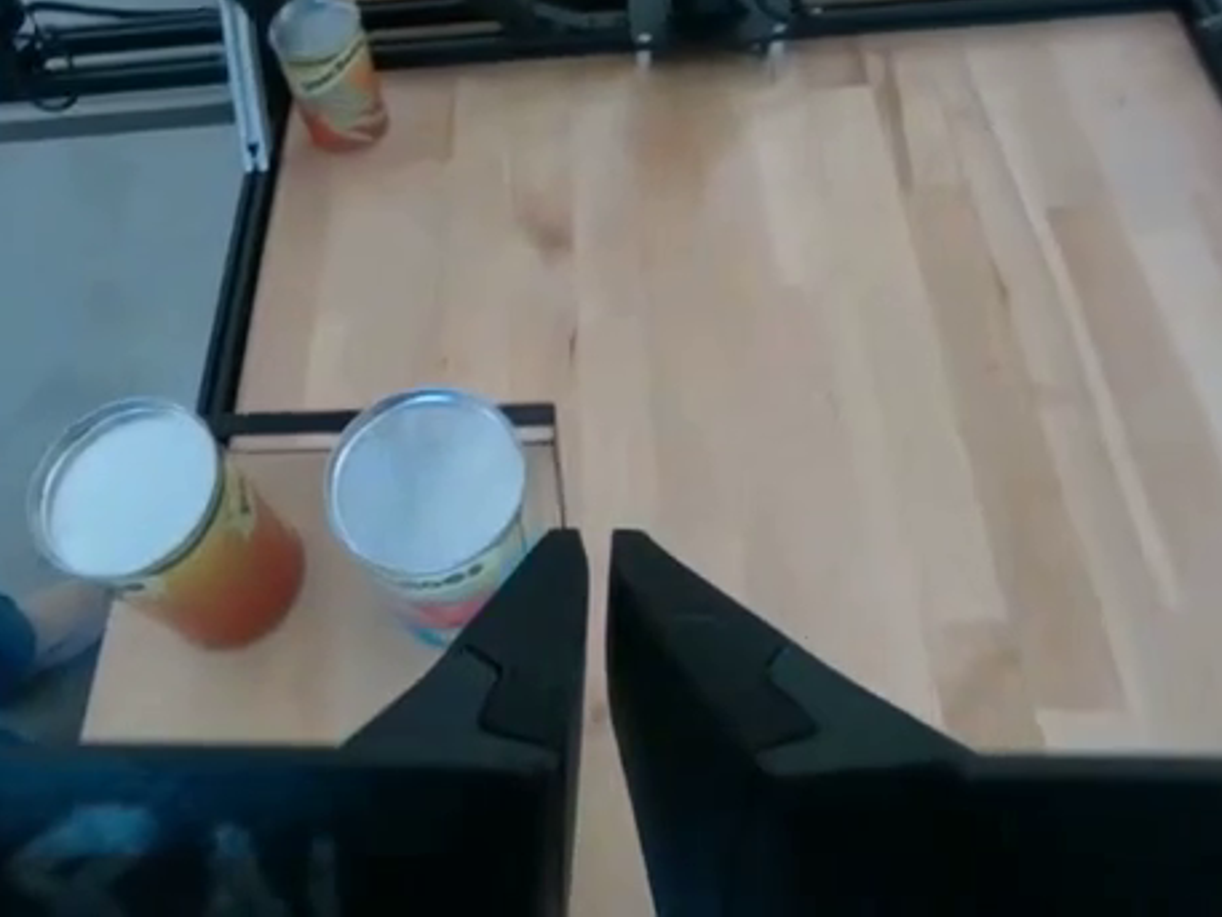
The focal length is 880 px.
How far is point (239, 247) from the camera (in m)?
0.675
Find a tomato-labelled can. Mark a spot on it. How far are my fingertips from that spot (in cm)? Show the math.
Where the fingertips would meet: at (589, 582), depth ~ 10.9 cm
Tomato-labelled can: at (319, 38), depth ~ 62.9 cm
Ahead = object depth - fingertip depth = 62.9 - 10.9 = 52.0 cm
Right of the fingertips ~ -14.3 cm
Down from the fingertips ~ -30.3 cm
Total distance = sqrt(ahead**2 + right**2 + down**2) = sqrt(52.0**2 + (-14.3)**2 + (-30.3)**2) = 61.9 cm
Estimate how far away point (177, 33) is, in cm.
77.6
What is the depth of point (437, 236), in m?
0.658
